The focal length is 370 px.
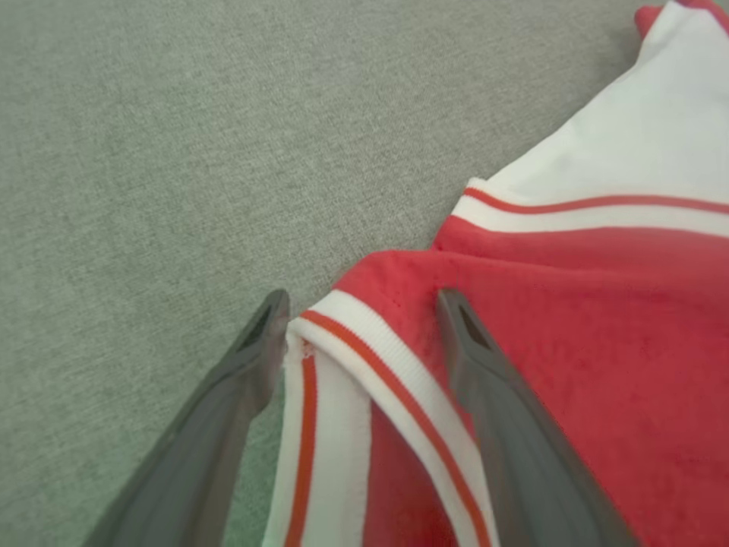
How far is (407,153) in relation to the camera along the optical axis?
0.167 metres

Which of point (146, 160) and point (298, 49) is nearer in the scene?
point (146, 160)

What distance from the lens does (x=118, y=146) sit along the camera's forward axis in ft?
0.515

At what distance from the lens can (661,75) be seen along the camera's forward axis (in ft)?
0.520

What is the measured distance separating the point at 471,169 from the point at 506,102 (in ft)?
0.152

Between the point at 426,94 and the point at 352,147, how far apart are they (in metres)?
0.049

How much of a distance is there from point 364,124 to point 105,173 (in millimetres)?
115

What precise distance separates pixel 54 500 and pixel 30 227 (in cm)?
10.1

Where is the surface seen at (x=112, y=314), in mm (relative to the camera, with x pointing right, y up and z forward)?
(-90, -15, 130)

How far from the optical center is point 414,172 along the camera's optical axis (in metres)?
0.163

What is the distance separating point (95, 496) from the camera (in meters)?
0.111

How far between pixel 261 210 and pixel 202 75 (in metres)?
0.082

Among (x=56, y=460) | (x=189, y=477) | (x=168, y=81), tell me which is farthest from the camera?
(x=168, y=81)

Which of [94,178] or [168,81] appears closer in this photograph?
[94,178]

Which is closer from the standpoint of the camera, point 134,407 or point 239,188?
point 134,407

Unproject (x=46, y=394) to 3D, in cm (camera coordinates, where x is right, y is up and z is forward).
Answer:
(-10.6, -4.1, 12.0)

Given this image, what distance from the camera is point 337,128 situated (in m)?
0.168

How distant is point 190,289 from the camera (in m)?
0.136

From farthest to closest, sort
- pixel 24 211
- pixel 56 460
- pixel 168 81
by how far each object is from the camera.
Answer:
pixel 168 81
pixel 24 211
pixel 56 460

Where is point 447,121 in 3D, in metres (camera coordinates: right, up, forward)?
(0.039, 0.072, 0.174)

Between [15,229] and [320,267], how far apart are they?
123 mm

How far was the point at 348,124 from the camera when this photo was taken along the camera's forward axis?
17.0 centimetres

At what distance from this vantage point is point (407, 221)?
0.153 m
